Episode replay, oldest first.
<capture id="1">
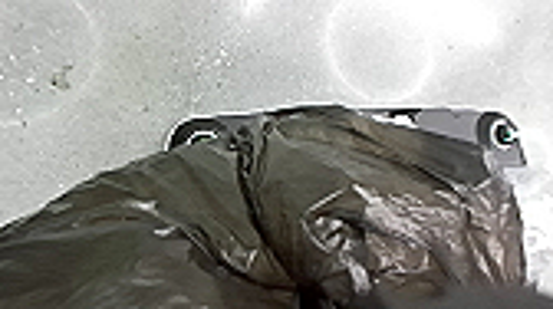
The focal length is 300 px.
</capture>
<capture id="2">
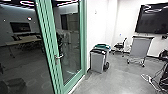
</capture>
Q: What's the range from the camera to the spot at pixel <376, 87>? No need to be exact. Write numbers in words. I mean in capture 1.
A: ninety-four centimetres
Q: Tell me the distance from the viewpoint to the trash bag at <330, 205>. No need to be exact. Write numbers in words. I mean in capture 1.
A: twelve centimetres
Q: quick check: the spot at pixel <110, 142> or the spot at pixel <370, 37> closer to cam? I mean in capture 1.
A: the spot at pixel <110, 142>
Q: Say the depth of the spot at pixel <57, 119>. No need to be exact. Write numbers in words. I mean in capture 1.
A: sixty-seven centimetres
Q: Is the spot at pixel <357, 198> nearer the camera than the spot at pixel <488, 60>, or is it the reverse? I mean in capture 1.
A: the spot at pixel <357, 198>
